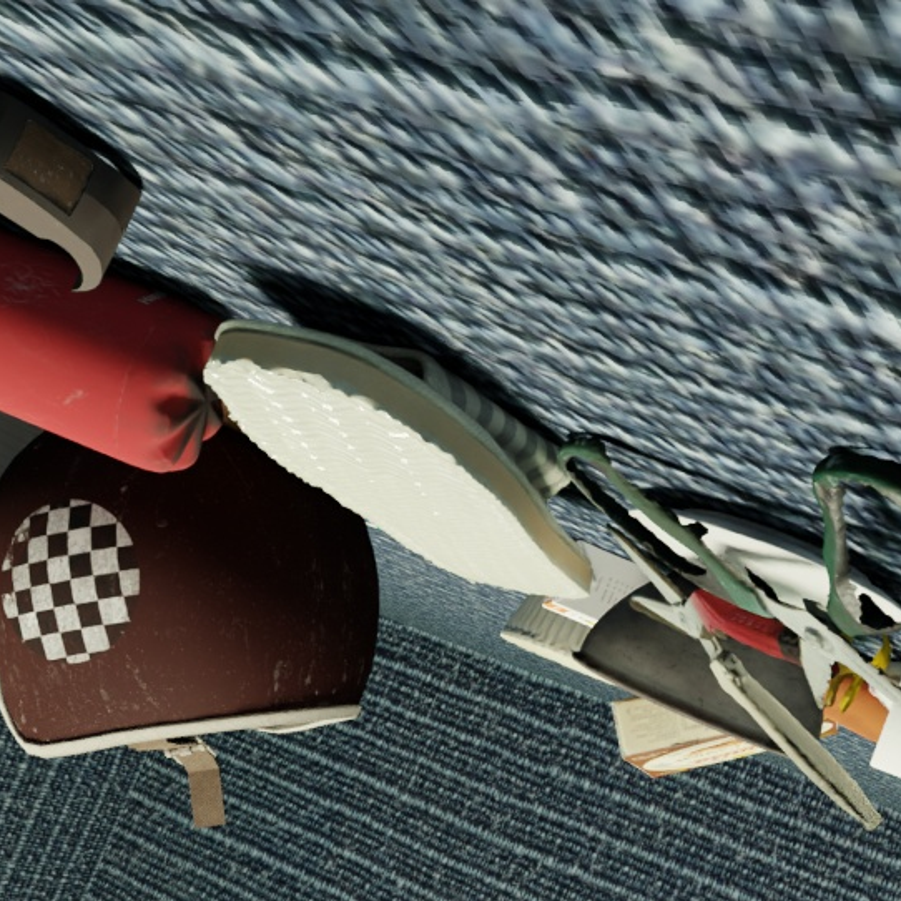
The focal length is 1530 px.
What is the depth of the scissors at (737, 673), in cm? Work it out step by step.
Edge pixels: (619, 532), (876, 827)
True size across the view ≈ 18.1 cm
Size in pixels = sqrt((876 - 619)^2 + (827 - 532)^2) = 391 px
Depth = focal length * true size / size in pixels = 1530 * 18.1 / 391 = 70.8 cm
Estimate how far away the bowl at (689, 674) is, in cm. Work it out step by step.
Edge pixels: (601, 616), (813, 733)
True size across the view ≈ 13.2 cm
Size in pixels = sqrt((813 - 601)^2 + (733 - 616)^2) = 242 px
Depth = focal length * true size / size in pixels = 1530 * 13.2 / 242 = 83.5 cm
